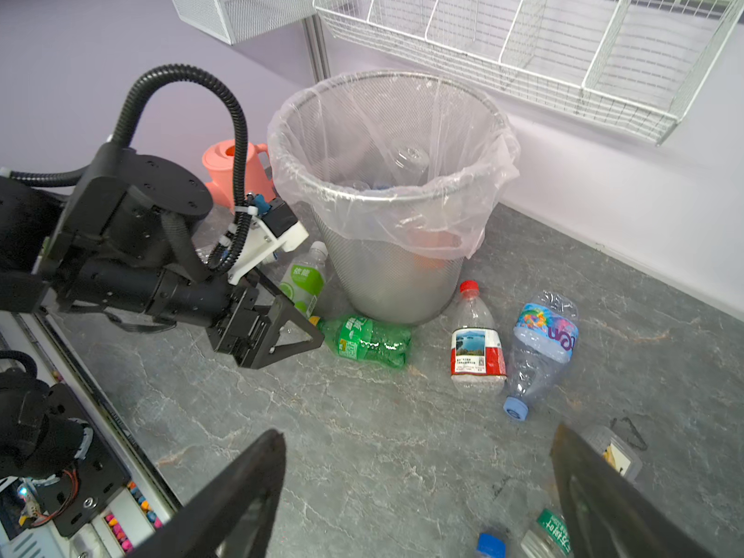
Along the approach direction, how far is the green bottle at pixel (359,338) past the fingertips?
Answer:
It's 29.9 cm.
In a straight line, how far is the blue-capped bottle at pixel (545,330) from the fingertips?
Answer:
42.4 cm, roughly.
Does reaching the green bottle at pixel (359,338) mean moving the hand left or right?
Answer:
From what I can see, left.
